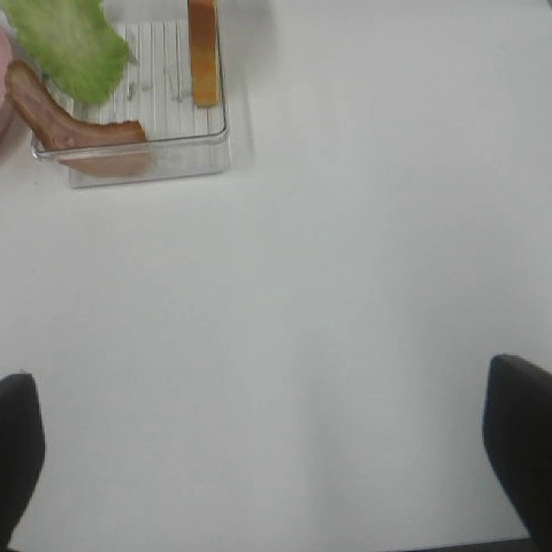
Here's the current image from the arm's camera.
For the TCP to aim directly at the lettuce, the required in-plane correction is 13.1 cm to the left and 7.2 cm up.
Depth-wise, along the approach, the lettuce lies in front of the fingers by 35.6 cm.
